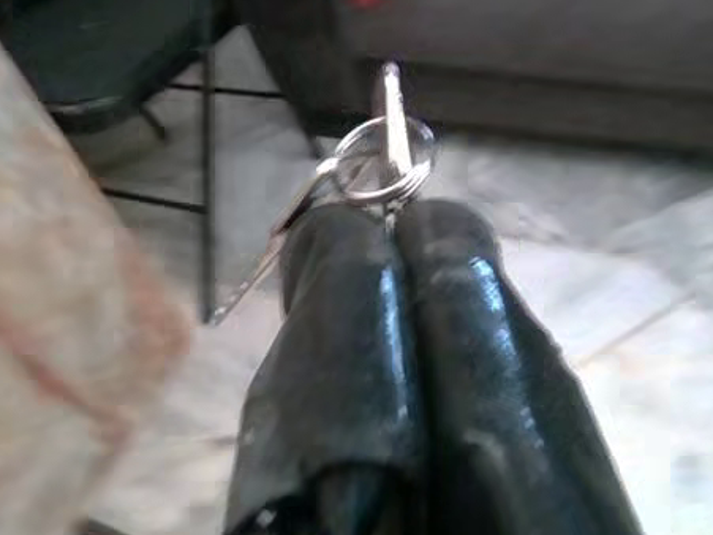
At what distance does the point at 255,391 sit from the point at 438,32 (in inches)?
38.19

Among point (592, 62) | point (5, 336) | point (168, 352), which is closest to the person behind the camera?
point (5, 336)

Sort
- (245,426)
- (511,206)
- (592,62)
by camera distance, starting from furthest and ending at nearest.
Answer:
1. (511,206)
2. (592,62)
3. (245,426)

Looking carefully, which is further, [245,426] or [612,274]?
[612,274]

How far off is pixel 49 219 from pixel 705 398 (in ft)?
2.617

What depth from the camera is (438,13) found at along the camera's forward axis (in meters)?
0.926

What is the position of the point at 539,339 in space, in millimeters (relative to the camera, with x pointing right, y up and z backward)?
(19, -7, -65)

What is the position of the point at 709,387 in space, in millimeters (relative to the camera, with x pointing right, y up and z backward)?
(459, -155, -834)

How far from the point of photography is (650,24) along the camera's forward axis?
84.3 centimetres

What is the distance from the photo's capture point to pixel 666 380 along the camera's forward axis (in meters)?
0.846

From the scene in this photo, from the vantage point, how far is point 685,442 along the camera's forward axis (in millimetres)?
805

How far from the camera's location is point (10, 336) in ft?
1.696

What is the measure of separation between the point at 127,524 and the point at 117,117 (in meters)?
0.523

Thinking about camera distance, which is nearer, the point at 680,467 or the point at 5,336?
the point at 5,336

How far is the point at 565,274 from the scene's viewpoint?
961 millimetres

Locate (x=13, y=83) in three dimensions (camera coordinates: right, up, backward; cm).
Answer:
(-27.0, 14.5, -48.8)

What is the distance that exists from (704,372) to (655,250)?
202 mm

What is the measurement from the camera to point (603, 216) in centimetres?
102.1

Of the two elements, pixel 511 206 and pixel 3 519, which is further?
pixel 511 206

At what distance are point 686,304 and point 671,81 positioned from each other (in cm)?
32.2

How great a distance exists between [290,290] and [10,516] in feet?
1.899

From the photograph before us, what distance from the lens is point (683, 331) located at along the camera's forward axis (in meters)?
0.876

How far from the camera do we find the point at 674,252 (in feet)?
3.127
